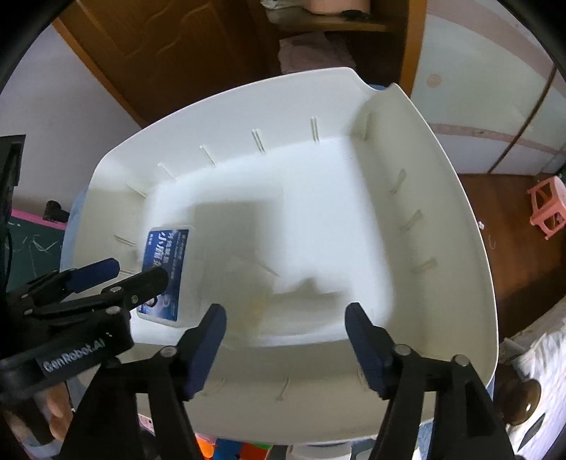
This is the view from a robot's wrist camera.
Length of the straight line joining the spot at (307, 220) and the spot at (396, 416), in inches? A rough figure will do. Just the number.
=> 6
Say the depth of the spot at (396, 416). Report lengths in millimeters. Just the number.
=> 43
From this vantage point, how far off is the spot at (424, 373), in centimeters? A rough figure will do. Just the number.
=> 6
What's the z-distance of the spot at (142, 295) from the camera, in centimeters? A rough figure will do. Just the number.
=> 10
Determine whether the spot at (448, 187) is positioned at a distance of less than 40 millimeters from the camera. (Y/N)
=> N
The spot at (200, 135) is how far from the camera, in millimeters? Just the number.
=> 179
